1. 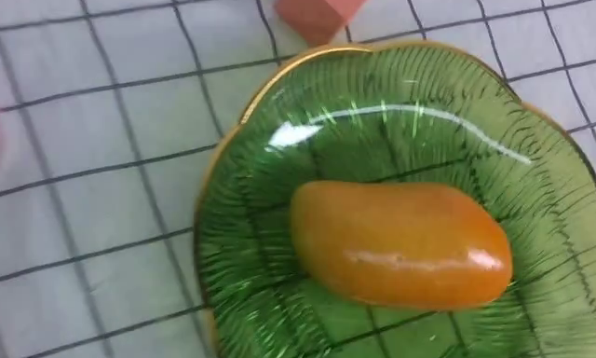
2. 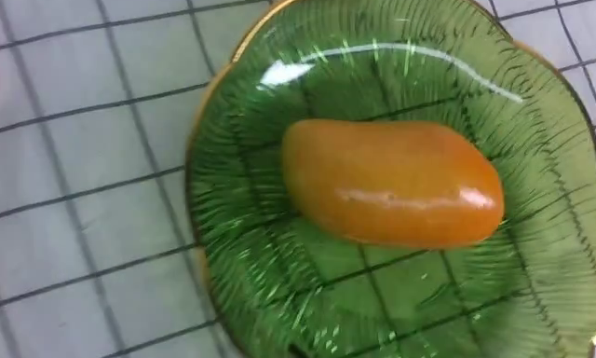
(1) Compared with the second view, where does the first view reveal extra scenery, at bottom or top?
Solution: Top.
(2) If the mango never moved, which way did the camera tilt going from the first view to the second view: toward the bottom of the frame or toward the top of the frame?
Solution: Toward the bottom of the frame.
